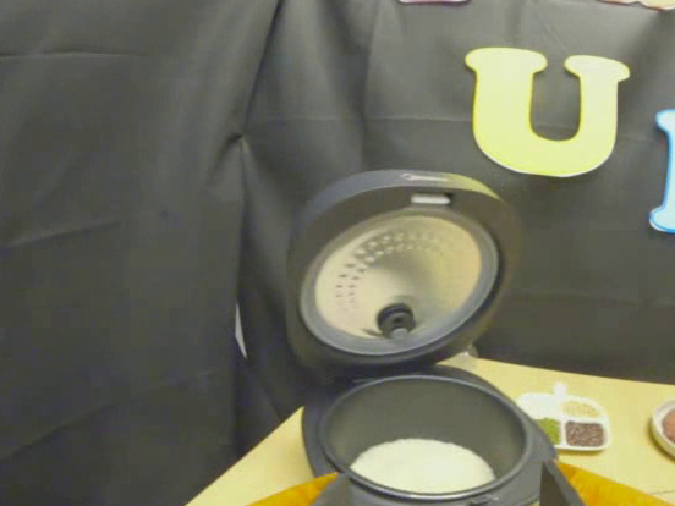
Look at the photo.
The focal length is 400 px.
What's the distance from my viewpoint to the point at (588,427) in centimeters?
Approx. 49.7 centimeters.

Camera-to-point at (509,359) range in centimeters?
Approx. 81.0 centimeters.

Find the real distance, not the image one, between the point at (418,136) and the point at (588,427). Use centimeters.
Approx. 76.6 centimeters.

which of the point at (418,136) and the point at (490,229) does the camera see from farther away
The point at (418,136).

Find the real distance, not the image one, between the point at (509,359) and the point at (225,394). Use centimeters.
Approx. 73.0 centimeters.

